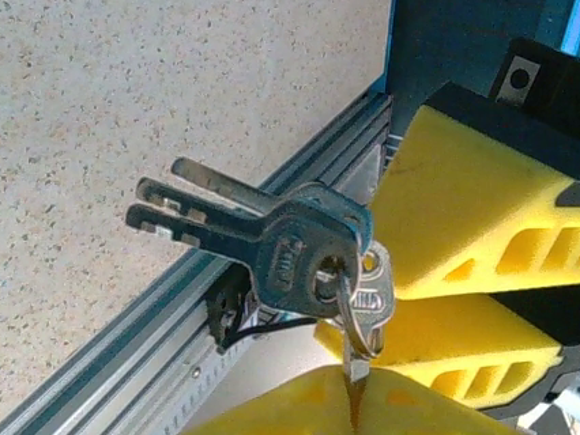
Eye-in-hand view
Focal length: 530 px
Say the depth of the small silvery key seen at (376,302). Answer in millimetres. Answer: 90 millimetres
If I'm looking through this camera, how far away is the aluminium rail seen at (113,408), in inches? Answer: 14.9 inches
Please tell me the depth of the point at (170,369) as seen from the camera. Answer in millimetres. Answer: 432 millimetres
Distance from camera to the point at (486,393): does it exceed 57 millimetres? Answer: yes
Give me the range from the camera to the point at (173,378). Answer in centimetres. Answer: 43.9 centimetres
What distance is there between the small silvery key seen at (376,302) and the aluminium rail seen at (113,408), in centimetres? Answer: 33.9 centimetres
